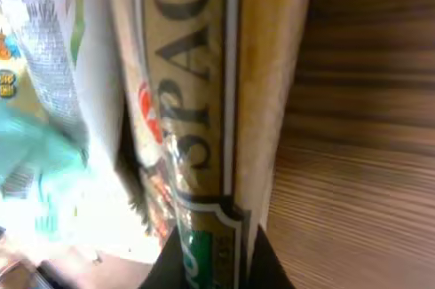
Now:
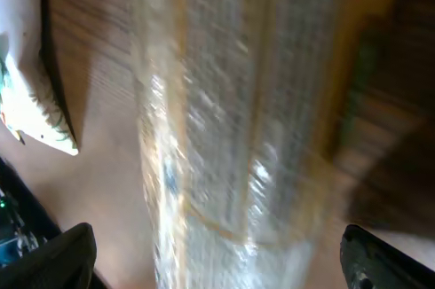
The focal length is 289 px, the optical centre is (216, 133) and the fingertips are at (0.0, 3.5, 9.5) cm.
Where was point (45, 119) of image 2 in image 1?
[142, 227]
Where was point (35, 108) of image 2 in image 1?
[133, 216]
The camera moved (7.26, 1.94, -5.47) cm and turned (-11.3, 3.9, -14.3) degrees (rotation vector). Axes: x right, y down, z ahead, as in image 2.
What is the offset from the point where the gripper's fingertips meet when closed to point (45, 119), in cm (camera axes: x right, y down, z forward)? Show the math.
Same point in image 1: (142, 227)
Lens distortion: small
Without the rotation = (142, 227) rotated by (11.3, -3.9, 14.3) degrees = (110, 146)
Disparity in x = 110 − 45 = 65 px
Pixels from centre = 110 − 216 = -106 px
Depth = (focal length × move right − pixels from centre × move ahead) ÷ disparity = (289 × 7.26 − (-106) × (-5.47)) ÷ 65 = (2098.14 − 579.82) ÷ 65 = 1518.32 ÷ 65 = 23.4 cm
Right of the camera ≈ -14.0 cm
Down from the camera ≈ -1.2 cm
From the fingertips = (right, down, depth) − fingertips = (-14.0, -1.2, 23.4) − (0.0, 3.5, 9.5) = (-14.0, -4.7, 13.9) cm
Between the fingers? no
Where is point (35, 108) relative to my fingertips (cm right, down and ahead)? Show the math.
Same point in image 1: (133, 216)
Lens distortion: small
Without the rotation = (133, 216) rotated by (11.3, -3.9, 14.3) degrees = (103, 134)
Disparity in x = 103 − 35 = 68 px
Pixels from centre = 103 − 216 = -113 px
Depth = (focal length × move right − pixels from centre × move ahead) ÷ disparity = (289 × 7.26 − (-113) × (-5.47)) ÷ 68 = (2098.14 − 618.11) ÷ 68 = 1480.03 ÷ 68 = 21.8 cm
Right of the camera = (x − centre x) × depth ÷ focal length = (35 − 216) × 21.8 ÷ 289 = -13.7 cm
Down from the camera = (y − centre y) × depth ÷ focal length = (108 − 133) × 21.8 ÷ 289 = -1.9 cm
From the fingertips = (right, down, depth) − fingertips = (-13.7, -1.9, 21.8) − (0.0, 3.5, 9.5) = (-13.7, -5.4, 12.3) cm
Between the fingers? no
